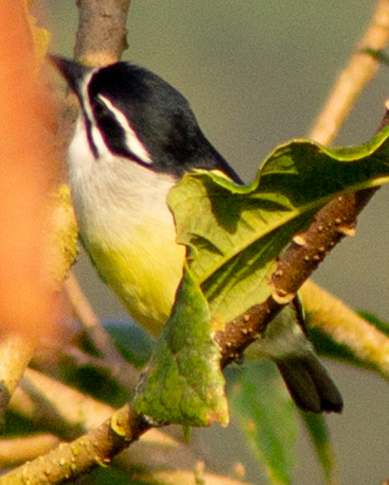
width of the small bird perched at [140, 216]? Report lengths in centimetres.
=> 3.5 centimetres.
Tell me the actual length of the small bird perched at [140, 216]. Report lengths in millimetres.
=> 92 millimetres.
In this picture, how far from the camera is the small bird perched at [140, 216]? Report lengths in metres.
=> 0.352 metres.
